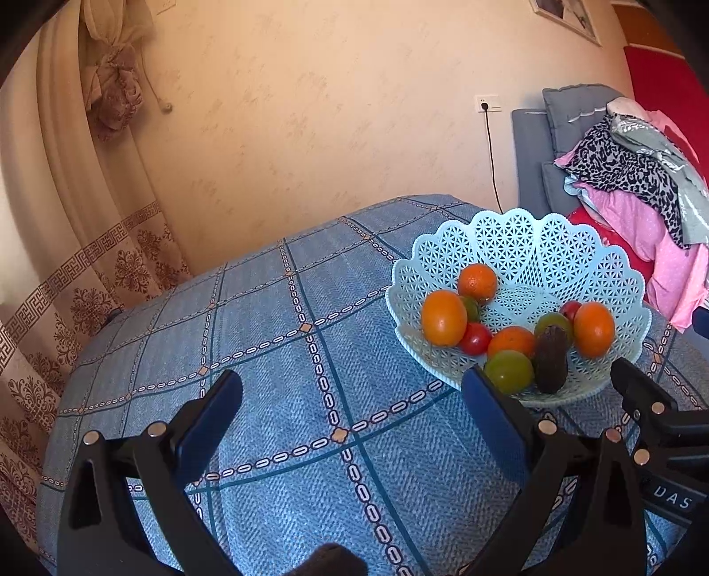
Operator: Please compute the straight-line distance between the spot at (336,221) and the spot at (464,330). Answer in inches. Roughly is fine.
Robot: 15 in
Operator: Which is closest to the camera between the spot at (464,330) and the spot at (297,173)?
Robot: the spot at (464,330)
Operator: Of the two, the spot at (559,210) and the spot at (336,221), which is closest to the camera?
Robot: the spot at (336,221)
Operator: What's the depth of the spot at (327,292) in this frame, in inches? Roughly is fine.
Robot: 12 in
